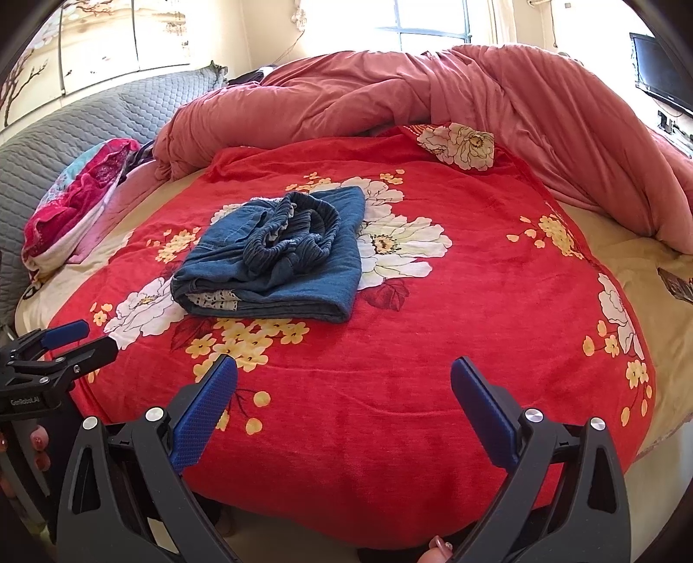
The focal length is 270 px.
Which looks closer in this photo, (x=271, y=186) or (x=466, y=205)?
(x=466, y=205)

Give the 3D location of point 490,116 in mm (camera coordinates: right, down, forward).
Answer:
(315, -363, 420)

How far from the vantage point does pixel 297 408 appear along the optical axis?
0.163 m

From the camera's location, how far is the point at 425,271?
0.252 m

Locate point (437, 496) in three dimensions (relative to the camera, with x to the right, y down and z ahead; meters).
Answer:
(0.057, 0.130, 0.118)

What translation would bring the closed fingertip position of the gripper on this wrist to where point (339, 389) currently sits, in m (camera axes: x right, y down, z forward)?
(-0.004, 0.034, 0.040)

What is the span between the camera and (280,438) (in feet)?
0.489

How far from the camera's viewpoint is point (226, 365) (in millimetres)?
101

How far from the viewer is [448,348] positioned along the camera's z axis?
18.1 centimetres

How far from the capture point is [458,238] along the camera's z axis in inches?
11.54

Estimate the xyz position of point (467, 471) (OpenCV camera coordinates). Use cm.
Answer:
(7.6, 11.5, 12.1)

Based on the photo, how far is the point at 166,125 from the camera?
2.246ft

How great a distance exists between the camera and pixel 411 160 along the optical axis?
0.493m

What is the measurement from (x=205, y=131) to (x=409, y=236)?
715 mm

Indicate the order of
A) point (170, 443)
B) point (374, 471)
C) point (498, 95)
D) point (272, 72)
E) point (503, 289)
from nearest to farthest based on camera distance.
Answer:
point (170, 443), point (374, 471), point (503, 289), point (498, 95), point (272, 72)

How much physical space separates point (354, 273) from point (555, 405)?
0.665 ft

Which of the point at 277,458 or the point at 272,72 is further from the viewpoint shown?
the point at 272,72

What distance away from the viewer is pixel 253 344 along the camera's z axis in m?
0.207

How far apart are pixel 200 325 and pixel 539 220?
0.436 meters

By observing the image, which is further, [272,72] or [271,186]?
[272,72]

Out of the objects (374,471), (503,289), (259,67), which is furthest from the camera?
(259,67)

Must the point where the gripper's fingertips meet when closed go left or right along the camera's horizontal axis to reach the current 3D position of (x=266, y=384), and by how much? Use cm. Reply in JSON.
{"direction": "left", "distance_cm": 5.7}

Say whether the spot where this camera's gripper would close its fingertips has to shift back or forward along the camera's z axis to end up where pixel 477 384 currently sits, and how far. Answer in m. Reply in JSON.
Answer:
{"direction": "back", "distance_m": 0.043}

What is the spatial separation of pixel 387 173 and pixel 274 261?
32.0cm

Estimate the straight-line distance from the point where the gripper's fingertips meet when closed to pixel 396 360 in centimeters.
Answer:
6.5

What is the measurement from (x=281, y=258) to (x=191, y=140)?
739 mm

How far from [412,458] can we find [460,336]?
0.098 meters
